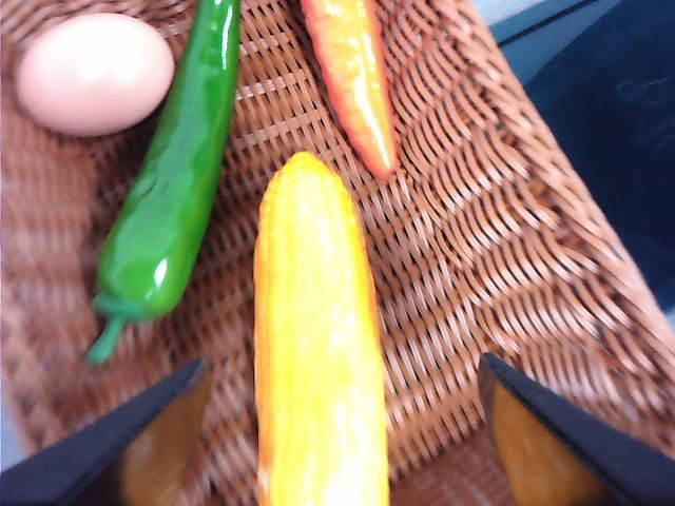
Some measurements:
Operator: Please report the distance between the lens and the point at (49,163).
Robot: 7.5in
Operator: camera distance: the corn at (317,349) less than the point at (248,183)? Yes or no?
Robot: yes
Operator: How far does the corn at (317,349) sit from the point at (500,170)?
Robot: 3.9in
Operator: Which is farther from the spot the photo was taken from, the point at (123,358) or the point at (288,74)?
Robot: the point at (288,74)
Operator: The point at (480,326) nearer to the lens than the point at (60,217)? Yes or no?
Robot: no
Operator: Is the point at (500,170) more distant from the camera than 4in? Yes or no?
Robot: yes
